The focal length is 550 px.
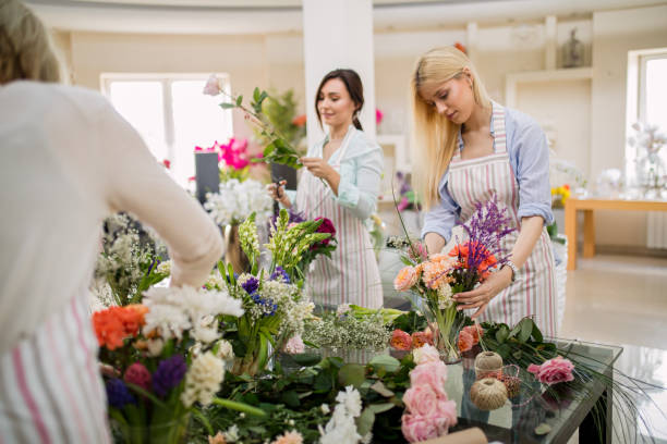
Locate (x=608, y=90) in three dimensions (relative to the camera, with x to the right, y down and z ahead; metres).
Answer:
(3.46, -1.65, 6.91)

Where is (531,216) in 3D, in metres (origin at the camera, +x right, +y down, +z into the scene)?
(0.66, -0.02, 1.84)

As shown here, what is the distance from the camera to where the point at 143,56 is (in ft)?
25.9

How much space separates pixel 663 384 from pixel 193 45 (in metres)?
7.23

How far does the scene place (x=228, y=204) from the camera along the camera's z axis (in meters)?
2.47

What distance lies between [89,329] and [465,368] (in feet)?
3.01

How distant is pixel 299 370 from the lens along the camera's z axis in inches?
49.3

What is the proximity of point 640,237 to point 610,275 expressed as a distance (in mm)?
1482

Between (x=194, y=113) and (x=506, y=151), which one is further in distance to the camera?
(x=194, y=113)

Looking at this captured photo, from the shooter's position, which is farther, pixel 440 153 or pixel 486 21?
pixel 486 21

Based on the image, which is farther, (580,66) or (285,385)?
(580,66)

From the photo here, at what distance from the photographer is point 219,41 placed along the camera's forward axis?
811 centimetres

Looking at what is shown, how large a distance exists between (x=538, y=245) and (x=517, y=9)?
5366mm

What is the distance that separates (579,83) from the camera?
7.18 m

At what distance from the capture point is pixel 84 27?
7031mm

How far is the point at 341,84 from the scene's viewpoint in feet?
8.19

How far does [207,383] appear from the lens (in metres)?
0.82

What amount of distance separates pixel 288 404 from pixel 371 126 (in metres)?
2.83

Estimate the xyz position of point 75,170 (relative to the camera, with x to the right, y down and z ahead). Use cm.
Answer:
(-33, -7, 70)

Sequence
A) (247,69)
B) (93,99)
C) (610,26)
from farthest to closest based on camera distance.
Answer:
(247,69), (610,26), (93,99)

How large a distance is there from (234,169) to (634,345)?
3.15m

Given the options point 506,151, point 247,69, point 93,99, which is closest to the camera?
point 93,99

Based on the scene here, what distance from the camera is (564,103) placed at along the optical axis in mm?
7289
